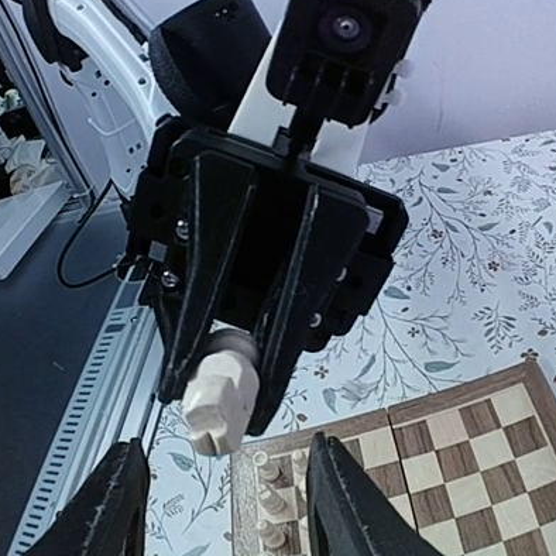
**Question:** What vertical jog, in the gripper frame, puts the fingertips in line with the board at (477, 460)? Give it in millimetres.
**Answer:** Shift 215 mm down.

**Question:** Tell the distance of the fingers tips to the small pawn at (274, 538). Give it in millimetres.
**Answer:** It's 297 mm.

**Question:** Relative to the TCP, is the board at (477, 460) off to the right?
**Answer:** yes

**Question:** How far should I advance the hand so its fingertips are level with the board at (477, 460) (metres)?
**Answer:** 0.129 m more.

